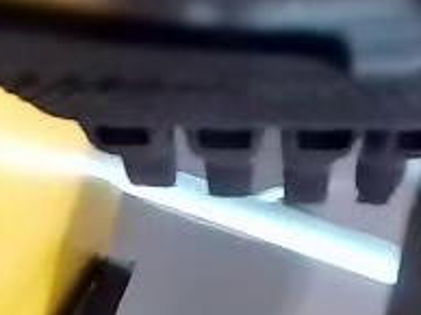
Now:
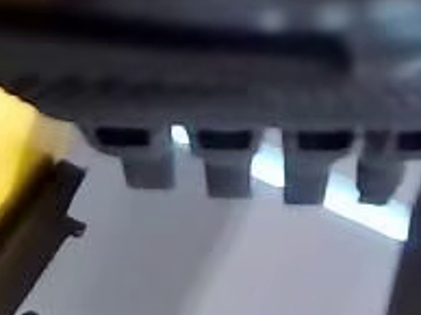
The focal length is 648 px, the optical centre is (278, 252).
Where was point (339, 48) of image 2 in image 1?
on the gripper
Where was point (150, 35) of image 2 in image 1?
on the gripper
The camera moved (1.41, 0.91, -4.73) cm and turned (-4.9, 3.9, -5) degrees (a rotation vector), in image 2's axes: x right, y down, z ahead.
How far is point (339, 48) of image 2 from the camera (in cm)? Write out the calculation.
Match in image 1: it moves with the camera, so can't triangulate
Estimated depth: about 5.7 cm
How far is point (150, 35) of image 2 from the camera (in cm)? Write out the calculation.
Match in image 1: it moves with the camera, so can't triangulate
Estimated depth: about 5.7 cm
